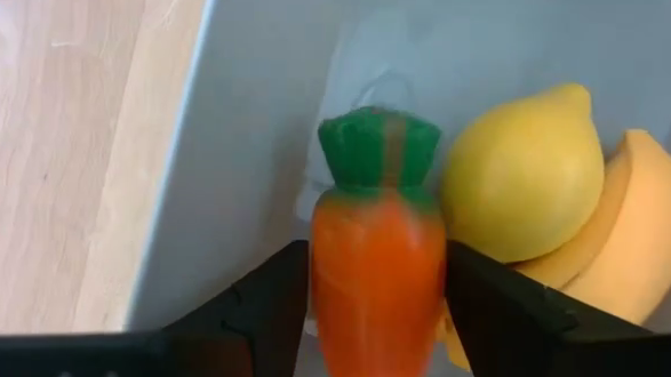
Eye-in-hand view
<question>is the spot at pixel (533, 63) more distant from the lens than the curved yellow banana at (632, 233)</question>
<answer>yes</answer>
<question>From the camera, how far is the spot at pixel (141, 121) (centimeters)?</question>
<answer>Around 15 centimeters.</answer>
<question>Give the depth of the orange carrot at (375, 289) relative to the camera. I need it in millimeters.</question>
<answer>The depth is 85 millimeters.</answer>
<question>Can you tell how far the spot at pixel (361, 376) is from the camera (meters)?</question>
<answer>Estimated at 0.09 meters.</answer>
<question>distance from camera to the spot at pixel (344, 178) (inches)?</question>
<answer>Estimated at 4 inches.</answer>
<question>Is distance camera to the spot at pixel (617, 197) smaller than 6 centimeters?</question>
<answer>no</answer>
